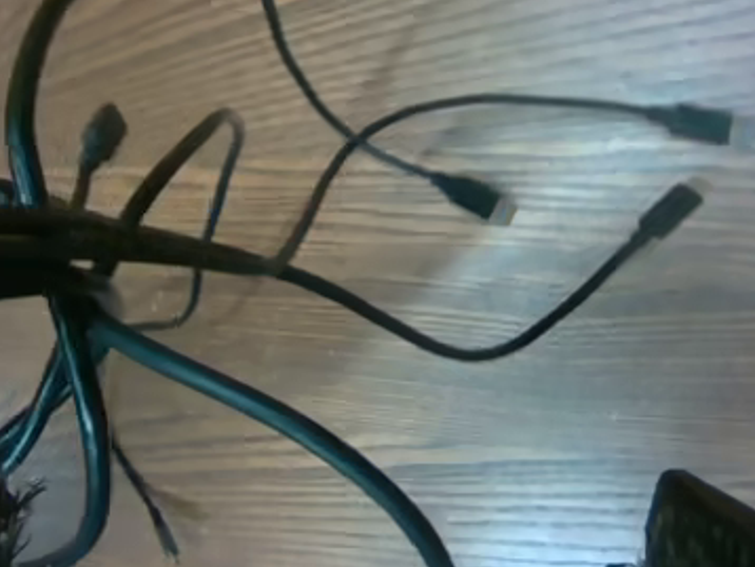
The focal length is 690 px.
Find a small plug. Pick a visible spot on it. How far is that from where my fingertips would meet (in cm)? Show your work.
Where the fingertips would meet: pixel (338, 502), depth ≈ 9.5 cm
Small plug: pixel (469, 192), depth ≈ 36.9 cm
Ahead = object depth − fingertip depth = 36.9 − 9.5 = 27.4 cm
Right of the fingertips ≈ 6.9 cm
Down from the fingertips ≈ -6.6 cm
Total distance = √(ahead² + right² + down²) = √(27.4² + 6.9² + (-6.6)²) = 29.0 cm
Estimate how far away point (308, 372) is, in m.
0.416
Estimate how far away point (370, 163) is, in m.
0.389
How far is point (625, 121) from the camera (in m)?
0.336
